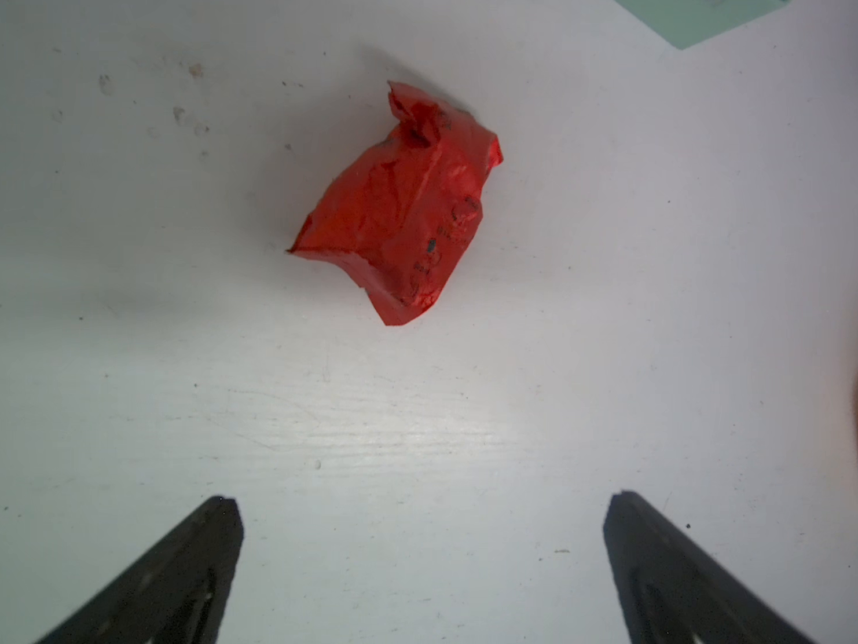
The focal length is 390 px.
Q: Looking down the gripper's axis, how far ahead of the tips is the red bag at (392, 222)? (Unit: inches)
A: Something like 2.4 in.
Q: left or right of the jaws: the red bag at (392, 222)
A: Left, that's it.
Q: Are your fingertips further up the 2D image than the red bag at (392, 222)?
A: No.
